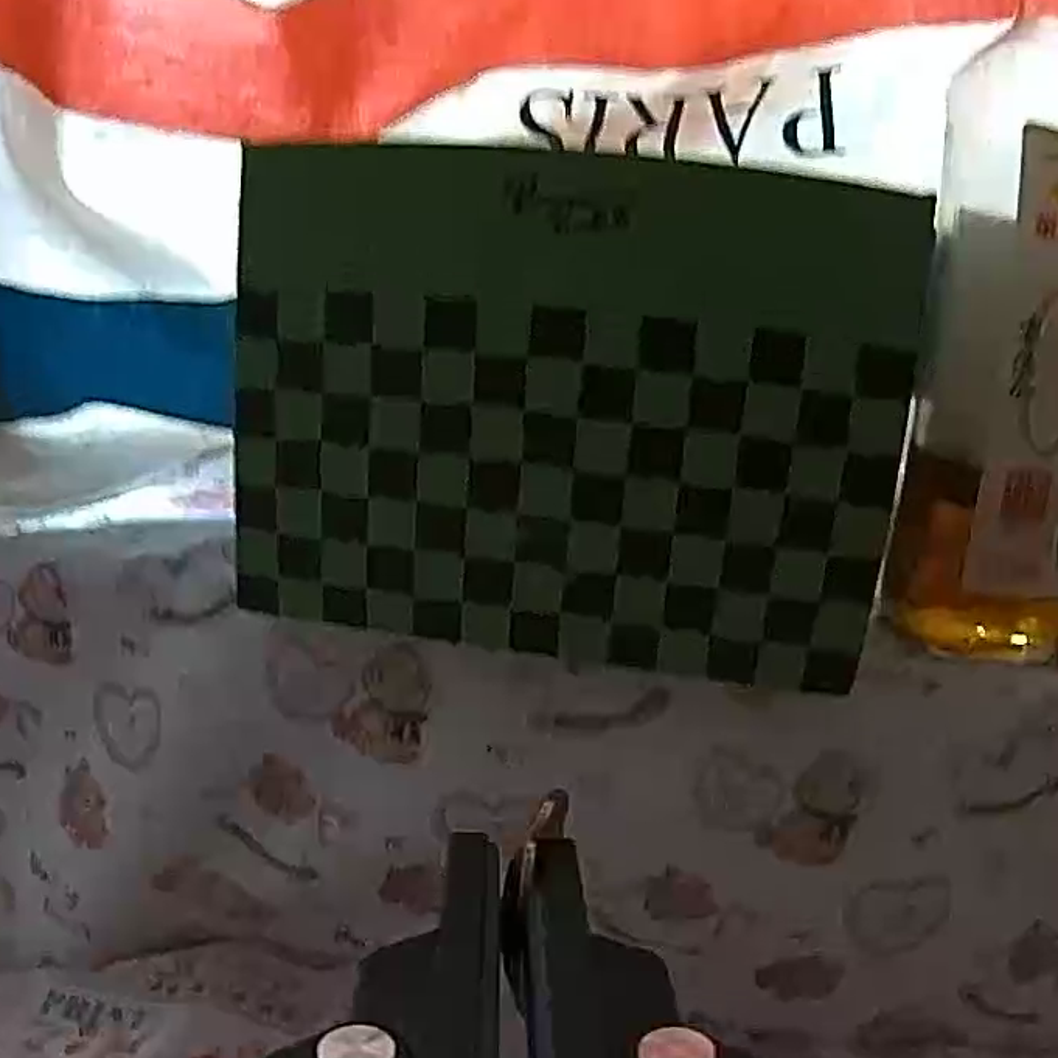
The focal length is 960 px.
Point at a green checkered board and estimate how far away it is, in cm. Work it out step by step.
Location: (592, 480)
Edge pixels: (236, 408), (889, 514)
Size in the image = √((889 − 236)² + (514 − 408)²) = 662 px
True size ≈ 17.1 cm
Depth = focal length × true size ÷ size in the image = 960 × 17.1 ÷ 662 = 24.8 cm
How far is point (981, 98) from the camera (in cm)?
21.9
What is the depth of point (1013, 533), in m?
0.250
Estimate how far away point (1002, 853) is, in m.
0.266
